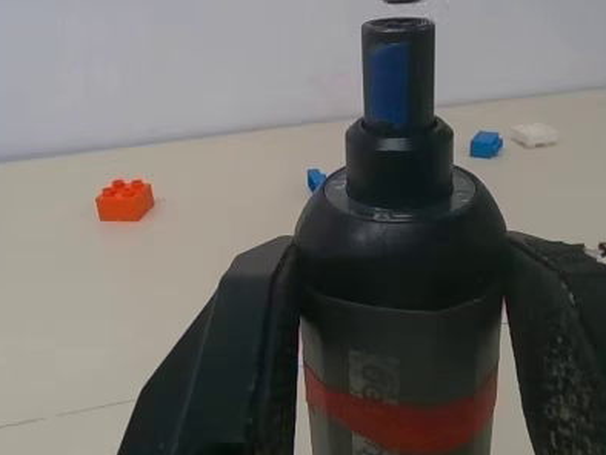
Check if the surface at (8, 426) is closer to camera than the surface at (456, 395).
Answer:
no
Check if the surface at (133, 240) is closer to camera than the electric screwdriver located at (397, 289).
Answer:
no
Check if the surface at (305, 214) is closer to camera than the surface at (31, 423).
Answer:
yes
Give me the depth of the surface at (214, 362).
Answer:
6.8 cm
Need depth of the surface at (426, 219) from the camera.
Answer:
8.4 cm
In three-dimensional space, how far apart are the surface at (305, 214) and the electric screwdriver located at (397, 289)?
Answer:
2.0 cm
